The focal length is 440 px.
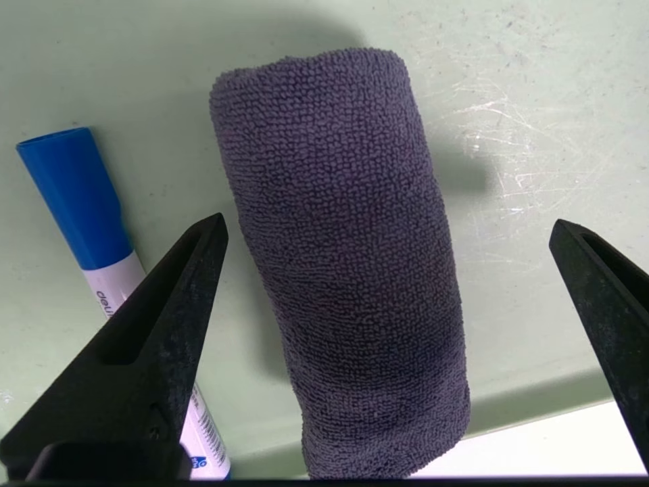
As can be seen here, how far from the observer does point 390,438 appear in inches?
4.75

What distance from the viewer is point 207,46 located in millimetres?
122

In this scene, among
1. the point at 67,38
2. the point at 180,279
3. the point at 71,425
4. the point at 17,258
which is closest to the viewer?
the point at 71,425

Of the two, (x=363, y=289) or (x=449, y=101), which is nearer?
(x=363, y=289)

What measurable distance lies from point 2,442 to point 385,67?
0.307ft

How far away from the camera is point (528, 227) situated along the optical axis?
150 millimetres

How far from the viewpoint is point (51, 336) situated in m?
0.157

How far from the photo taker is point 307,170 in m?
0.093

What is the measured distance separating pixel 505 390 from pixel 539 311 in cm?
4.0

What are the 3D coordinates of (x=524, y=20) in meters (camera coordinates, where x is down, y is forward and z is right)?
(-0.065, 0.123, 0.058)

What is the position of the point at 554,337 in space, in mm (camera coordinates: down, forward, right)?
(38, 171, 94)

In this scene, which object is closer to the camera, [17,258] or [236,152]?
[236,152]

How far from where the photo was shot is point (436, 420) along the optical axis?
122 millimetres

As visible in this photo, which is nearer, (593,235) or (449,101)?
(593,235)

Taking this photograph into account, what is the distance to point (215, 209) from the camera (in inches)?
5.56

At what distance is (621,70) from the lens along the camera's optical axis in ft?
0.424

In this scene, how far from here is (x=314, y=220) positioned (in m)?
0.097

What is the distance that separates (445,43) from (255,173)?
0.072 metres

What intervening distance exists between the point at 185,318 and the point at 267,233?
0.026 metres

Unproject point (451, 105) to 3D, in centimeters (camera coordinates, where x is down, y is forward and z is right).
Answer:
(-4.2, 13.1, 3.9)

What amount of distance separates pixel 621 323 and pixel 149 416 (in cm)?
9.3

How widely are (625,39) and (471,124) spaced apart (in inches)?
2.06

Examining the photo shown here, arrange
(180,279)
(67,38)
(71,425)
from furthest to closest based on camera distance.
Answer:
1. (67,38)
2. (180,279)
3. (71,425)
